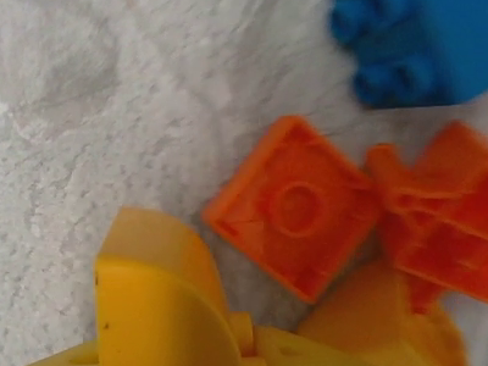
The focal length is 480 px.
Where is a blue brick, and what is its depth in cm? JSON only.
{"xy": [456, 16], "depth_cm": 9.1}
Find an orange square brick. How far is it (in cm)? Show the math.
Location: (290, 205)
Opposite edges: (243, 162), (354, 250)
Size in the image = √((354 − 243)² + (250 − 162)²) = 142 px
Actual size ≈ 3.3 cm
Distance from the camera = focal length × actual size / size in the image = 480 × 3.3 / 142 = 11.2 cm
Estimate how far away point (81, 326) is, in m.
0.116
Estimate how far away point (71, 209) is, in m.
0.113
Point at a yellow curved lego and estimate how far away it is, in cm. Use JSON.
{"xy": [156, 297], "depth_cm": 6.1}
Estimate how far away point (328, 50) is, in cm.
12.0
